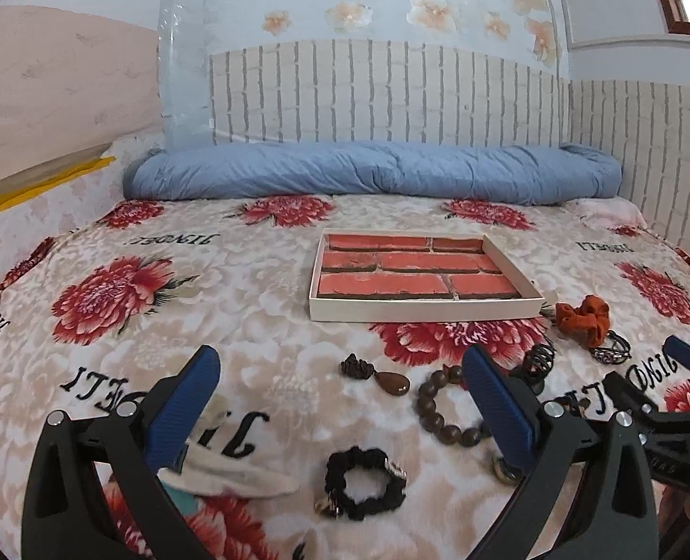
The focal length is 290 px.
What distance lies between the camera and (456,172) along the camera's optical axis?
33.77 inches

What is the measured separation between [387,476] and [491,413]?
159 mm

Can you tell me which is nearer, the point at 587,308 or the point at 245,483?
the point at 245,483

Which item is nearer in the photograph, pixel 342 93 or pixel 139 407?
pixel 139 407

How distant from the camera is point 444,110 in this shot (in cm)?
111.5

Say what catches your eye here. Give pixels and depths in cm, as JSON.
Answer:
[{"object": "bed", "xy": [254, 324], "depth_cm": 35.6}]

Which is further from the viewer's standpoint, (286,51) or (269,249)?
(286,51)

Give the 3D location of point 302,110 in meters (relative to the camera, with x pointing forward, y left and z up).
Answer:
(1.124, 0.183, 0.736)

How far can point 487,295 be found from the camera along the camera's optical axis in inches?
16.46

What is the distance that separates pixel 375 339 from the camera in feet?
1.128

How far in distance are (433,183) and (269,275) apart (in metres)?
0.636

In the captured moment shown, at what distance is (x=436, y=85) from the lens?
1054 millimetres

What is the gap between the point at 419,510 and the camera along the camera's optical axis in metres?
0.166

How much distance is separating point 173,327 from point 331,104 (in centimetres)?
114.5

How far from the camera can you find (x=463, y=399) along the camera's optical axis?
0.263m

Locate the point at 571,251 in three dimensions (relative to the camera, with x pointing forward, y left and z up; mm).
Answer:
(555, -550, 61)

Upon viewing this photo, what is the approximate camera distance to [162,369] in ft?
0.909

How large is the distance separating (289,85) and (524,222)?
107.4 cm
